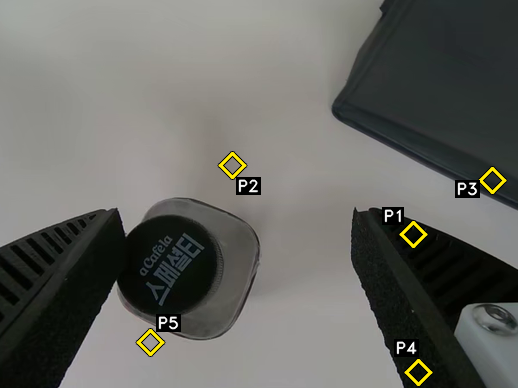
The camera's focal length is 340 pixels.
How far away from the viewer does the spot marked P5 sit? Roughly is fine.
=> Around 27 centimeters.
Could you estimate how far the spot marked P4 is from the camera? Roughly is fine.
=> Around 7 centimeters.
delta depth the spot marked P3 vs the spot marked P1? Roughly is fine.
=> Around 20 centimeters.
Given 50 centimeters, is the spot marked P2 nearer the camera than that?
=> Yes.
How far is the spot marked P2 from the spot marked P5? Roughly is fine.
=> Around 16 centimeters.
